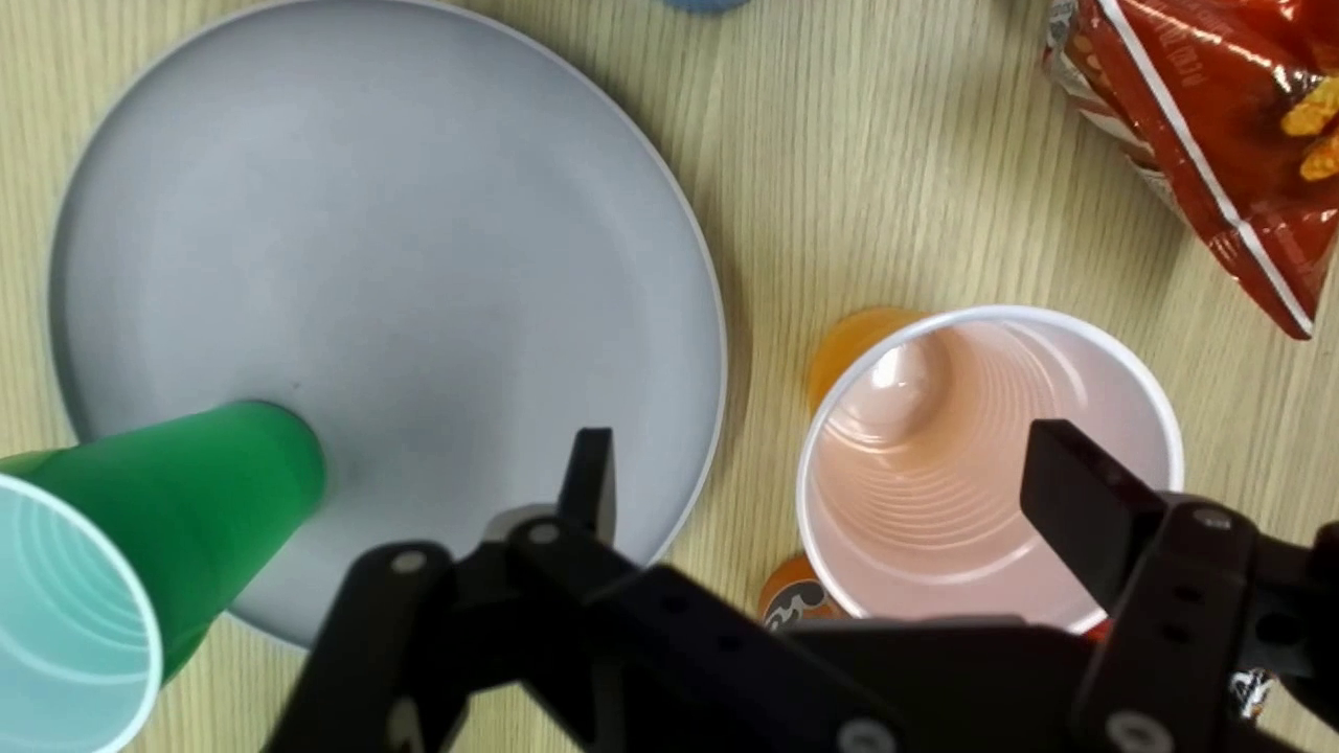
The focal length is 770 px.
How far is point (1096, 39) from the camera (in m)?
0.223
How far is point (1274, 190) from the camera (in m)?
0.224
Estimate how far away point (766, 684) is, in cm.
7.7
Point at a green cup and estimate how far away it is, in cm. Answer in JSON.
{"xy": [225, 475], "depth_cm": 25.5}
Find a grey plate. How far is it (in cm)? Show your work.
Pixel: (398, 230)
Edges: (59, 381), (698, 225)
Size in the image = √((698 − 59)² + (381 − 225)²) = 658 px
Actual size ≈ 26.5 cm
Depth = focal length × actual size / size in the image = 770 × 26.5 / 658 = 31.0 cm
